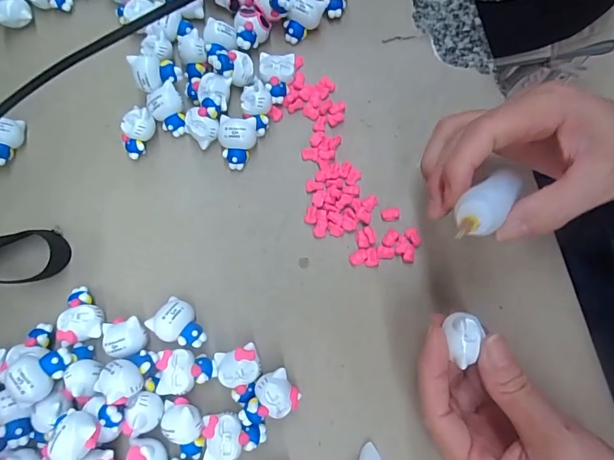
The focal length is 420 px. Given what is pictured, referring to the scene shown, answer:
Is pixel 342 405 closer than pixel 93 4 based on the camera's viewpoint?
Yes

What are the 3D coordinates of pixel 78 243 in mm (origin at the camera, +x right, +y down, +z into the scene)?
(-156, 9, 287)

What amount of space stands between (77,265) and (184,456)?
0.143 meters

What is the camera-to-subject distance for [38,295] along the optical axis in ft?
0.919

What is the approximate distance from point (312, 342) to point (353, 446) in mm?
65

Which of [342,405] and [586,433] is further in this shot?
[342,405]

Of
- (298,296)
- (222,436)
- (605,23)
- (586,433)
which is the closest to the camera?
(586,433)

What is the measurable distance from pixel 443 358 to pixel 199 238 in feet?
0.558

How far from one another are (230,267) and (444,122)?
0.532ft

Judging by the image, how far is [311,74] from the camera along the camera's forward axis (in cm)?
31.0

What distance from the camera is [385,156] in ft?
0.969

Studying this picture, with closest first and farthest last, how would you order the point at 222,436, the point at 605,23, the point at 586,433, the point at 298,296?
the point at 586,433 < the point at 222,436 < the point at 298,296 < the point at 605,23

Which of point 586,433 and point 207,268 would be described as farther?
point 207,268

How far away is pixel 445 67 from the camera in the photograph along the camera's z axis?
30.4cm

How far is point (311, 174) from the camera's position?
294mm

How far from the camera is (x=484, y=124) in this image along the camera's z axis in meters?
0.207

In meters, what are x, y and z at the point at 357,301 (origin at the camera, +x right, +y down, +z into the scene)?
(0.033, 0.047, 0.275)

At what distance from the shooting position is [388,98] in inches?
11.96

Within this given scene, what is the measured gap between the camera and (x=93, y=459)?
0.742ft

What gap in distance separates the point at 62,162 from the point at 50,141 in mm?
19

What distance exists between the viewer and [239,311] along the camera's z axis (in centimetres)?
27.2

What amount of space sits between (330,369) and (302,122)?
17.2cm

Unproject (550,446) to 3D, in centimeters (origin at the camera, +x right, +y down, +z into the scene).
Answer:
(10.7, 9.6, 18.5)
